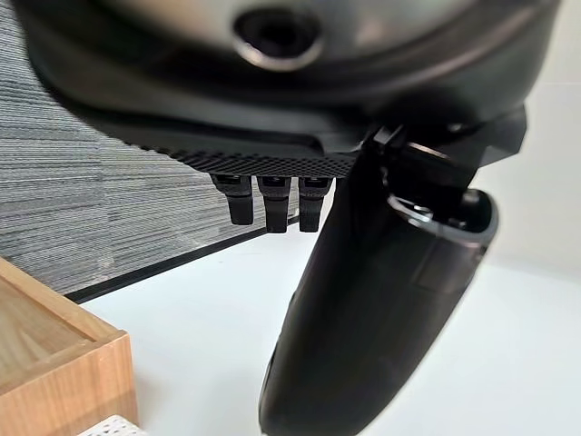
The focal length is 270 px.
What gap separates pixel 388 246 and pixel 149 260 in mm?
871

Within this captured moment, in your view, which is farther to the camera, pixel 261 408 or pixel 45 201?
pixel 45 201

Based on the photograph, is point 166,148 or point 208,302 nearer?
point 166,148

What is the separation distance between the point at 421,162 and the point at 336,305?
0.137ft

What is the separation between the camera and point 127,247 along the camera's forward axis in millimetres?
733

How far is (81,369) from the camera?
28.2 centimetres

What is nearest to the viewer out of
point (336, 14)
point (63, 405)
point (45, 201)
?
point (336, 14)

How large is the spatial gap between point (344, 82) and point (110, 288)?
787mm

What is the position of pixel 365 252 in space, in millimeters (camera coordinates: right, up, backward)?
(15, -6, -67)

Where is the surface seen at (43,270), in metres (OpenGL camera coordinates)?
(-0.549, -0.088, -0.578)

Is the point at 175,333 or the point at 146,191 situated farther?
the point at 146,191

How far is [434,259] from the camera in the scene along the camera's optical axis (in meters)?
0.061

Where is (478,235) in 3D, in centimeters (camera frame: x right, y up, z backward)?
(3.8, -0.2, -6.0)

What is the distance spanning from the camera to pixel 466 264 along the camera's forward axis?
6.2cm

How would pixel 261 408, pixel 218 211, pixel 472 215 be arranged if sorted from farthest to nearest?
pixel 218 211 > pixel 261 408 > pixel 472 215

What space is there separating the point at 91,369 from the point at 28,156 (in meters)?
0.484

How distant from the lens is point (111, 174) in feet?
2.180

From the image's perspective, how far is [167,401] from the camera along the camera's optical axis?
0.401m

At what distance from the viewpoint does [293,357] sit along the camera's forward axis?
0.086 metres

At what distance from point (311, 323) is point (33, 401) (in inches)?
12.85

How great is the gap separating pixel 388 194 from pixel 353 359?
4.7 cm

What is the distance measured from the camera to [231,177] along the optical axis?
0.161m

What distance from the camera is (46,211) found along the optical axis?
56.9cm
